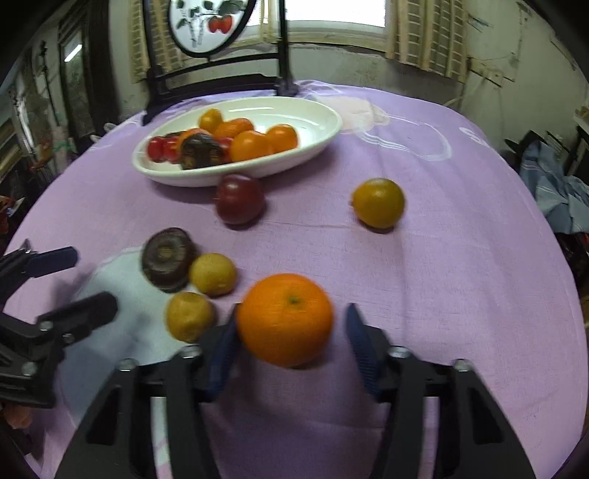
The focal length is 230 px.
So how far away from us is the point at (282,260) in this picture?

150 mm

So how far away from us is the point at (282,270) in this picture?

145 mm

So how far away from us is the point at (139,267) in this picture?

146 mm

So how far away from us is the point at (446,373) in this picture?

63 mm

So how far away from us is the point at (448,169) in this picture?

214 mm

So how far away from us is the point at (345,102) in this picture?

337 mm

